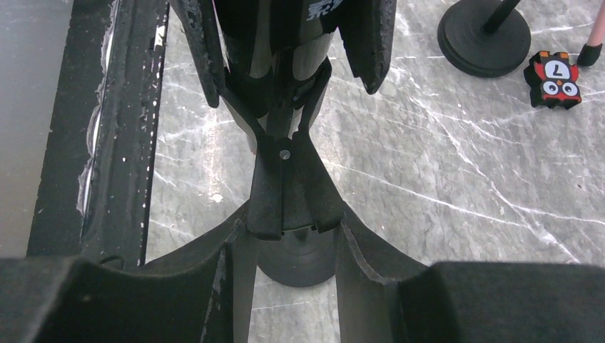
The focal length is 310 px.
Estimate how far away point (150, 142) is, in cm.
35.1
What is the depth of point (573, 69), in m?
0.373
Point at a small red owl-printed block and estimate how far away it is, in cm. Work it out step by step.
Pixel: (551, 74)
Edges: (549, 52), (554, 106)
Size in pixels = sqrt((554 - 549)^2 + (106 - 52)^2) = 54 px
Physical size ≈ 6.9 cm
Distance = focal length * physical size / size in pixels = 310 * 6.9 / 54 = 39.6 cm
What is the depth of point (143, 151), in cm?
34.8
